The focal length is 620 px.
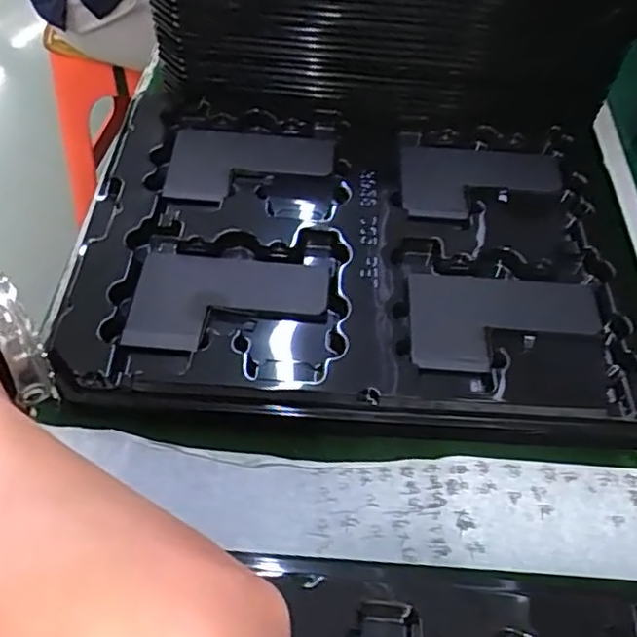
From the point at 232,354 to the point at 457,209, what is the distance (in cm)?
16.0

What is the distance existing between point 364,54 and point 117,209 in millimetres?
188

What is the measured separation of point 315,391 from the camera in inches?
10.94

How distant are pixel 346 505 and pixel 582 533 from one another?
10.4cm

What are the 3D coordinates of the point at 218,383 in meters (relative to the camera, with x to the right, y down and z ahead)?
(-0.045, 0.029, 0.278)

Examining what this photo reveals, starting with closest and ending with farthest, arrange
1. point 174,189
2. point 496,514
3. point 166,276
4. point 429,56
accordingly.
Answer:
point 496,514 → point 166,276 → point 174,189 → point 429,56

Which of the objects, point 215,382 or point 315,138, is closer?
point 215,382

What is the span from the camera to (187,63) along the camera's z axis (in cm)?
40.9

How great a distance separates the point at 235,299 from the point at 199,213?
6.1 cm

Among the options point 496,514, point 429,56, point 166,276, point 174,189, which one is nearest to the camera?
point 496,514

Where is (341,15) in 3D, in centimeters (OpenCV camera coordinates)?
(1.4, -18.3, 37.6)

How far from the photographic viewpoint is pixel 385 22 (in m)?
0.380

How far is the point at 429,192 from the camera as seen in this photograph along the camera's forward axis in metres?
0.362

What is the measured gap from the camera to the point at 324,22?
0.381 m

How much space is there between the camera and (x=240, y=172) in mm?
368

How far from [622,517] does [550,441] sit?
4.4cm

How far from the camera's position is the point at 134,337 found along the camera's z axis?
0.295 metres

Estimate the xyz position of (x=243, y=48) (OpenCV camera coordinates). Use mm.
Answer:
(-47, -172, 396)

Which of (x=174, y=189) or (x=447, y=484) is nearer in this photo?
(x=447, y=484)

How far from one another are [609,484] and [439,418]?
8.5 cm

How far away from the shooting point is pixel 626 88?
394 millimetres

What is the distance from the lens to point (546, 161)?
1.265 ft

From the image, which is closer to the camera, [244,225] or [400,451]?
[400,451]
